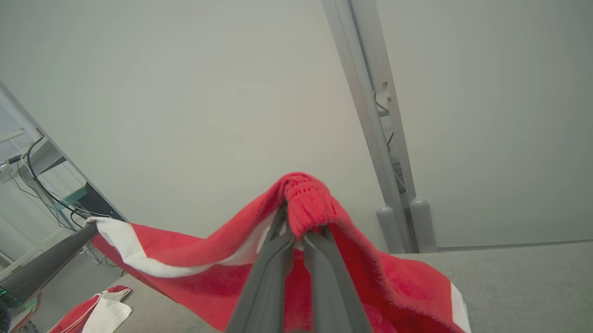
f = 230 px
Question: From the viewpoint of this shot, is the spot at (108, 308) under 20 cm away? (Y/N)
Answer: N

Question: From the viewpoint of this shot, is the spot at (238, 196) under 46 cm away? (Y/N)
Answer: N

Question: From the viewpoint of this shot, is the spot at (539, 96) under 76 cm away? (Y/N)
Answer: Y

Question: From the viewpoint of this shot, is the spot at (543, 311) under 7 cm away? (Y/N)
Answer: N

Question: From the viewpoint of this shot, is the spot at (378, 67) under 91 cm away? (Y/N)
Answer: Y

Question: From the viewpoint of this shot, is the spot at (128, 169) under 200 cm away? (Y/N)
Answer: Y

